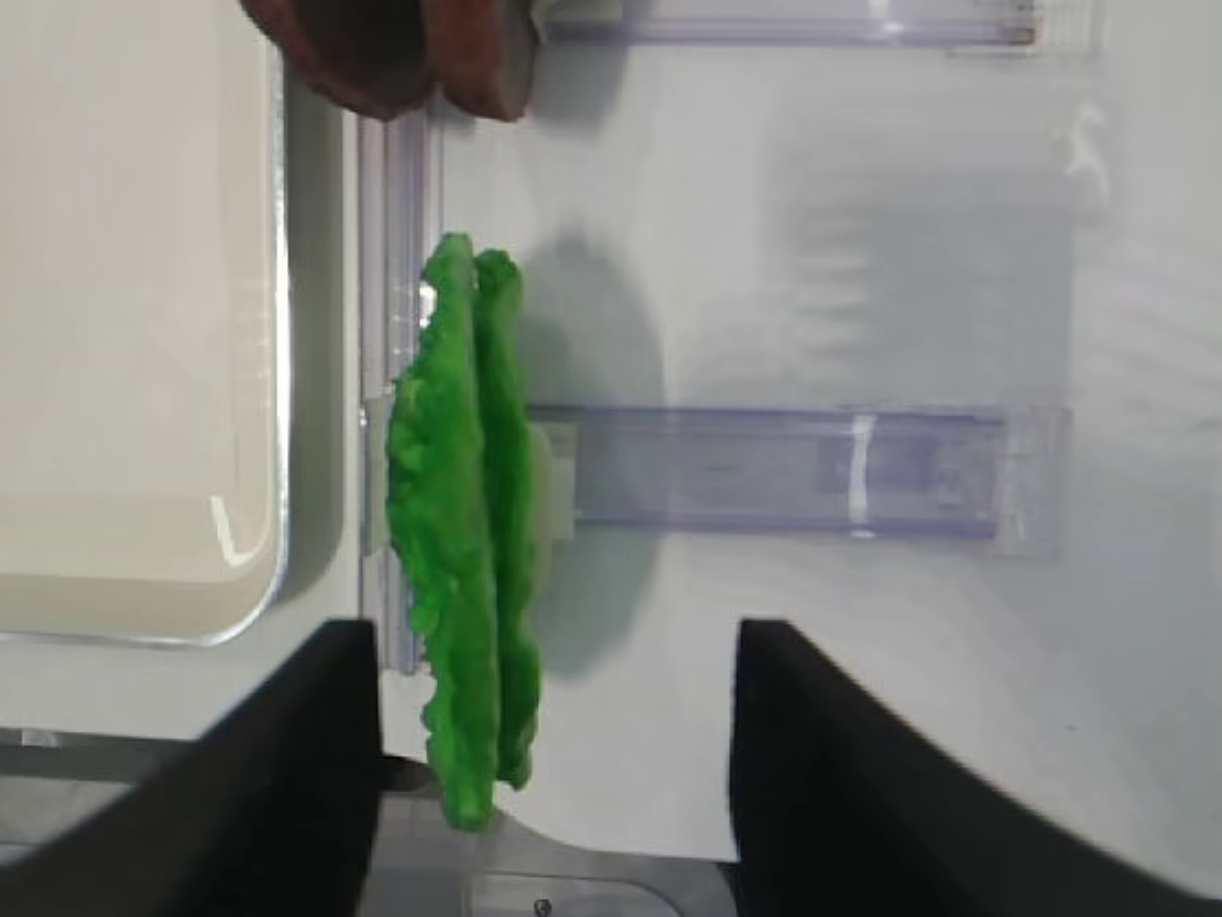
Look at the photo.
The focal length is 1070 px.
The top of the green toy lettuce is 122mm above the work surface.
